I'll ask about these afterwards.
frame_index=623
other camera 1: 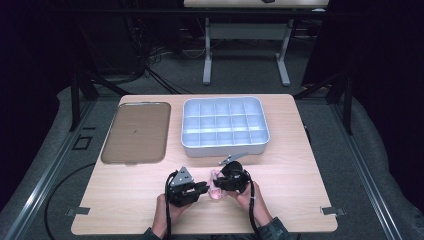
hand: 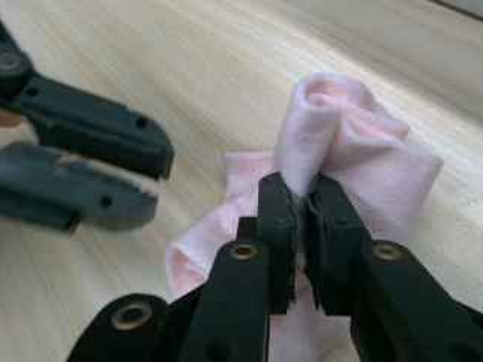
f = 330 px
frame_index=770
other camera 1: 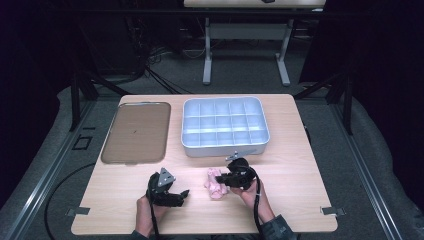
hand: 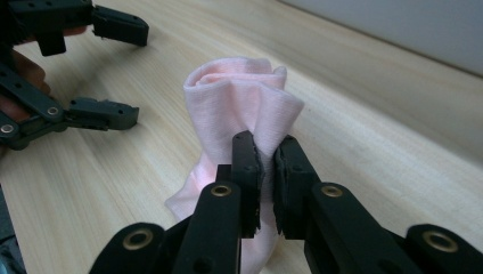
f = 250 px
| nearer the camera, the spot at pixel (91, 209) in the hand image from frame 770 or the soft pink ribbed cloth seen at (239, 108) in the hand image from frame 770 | soft pink ribbed cloth seen at (239, 108) in the hand image from frame 770 |
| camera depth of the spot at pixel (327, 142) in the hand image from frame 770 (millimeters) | 137 |
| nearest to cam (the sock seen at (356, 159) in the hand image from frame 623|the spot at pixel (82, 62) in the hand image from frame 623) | sock seen at (356, 159) in the hand image from frame 623 |
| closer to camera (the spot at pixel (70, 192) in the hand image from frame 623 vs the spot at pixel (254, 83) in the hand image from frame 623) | spot at pixel (70, 192) in the hand image from frame 623 |
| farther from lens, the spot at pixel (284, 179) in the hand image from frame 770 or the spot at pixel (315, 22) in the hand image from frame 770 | spot at pixel (315, 22) in the hand image from frame 770 |
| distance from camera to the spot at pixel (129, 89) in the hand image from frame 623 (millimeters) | 179 |
